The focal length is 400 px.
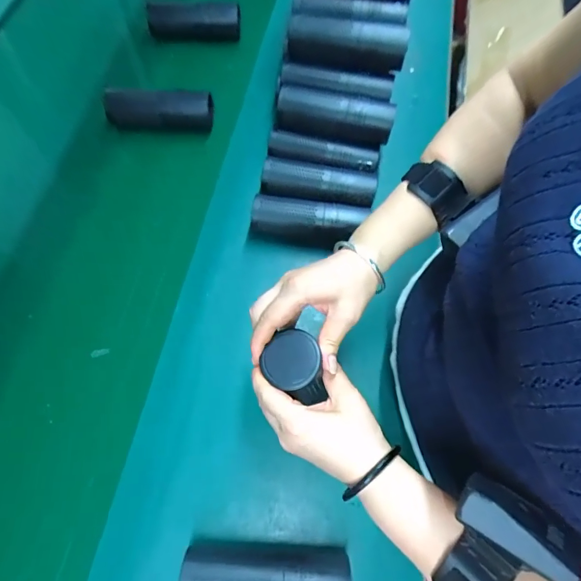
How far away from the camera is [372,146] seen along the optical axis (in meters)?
0.563

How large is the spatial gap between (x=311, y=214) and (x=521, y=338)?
38.6 cm

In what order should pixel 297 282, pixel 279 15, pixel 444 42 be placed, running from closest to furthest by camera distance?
pixel 297 282
pixel 279 15
pixel 444 42

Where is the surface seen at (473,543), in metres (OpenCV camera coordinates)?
(0.120, 0.166, 0.260)

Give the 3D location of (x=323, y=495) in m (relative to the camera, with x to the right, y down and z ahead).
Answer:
(0.037, 0.230, 0.444)

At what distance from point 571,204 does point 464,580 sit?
233 millimetres

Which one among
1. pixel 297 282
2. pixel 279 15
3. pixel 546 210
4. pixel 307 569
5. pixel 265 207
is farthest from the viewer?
pixel 279 15

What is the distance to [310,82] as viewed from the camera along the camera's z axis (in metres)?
0.562

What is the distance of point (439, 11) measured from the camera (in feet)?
3.337

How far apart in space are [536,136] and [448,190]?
13.7 centimetres

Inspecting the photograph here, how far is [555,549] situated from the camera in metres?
0.231

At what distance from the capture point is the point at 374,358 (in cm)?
50.0

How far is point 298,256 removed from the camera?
0.570 metres

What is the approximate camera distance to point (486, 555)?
254mm

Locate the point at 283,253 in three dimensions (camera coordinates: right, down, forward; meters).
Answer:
(-0.010, -0.053, 0.570)

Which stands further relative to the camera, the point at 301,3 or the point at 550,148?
the point at 301,3

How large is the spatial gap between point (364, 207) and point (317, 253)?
0.089m

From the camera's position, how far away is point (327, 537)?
0.436m

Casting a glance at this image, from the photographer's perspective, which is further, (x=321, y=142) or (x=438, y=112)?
(x=438, y=112)

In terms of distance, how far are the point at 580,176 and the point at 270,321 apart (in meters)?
0.227

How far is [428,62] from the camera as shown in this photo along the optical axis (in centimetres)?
107.5

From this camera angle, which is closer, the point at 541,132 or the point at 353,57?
the point at 541,132

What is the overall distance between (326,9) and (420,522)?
2.012ft
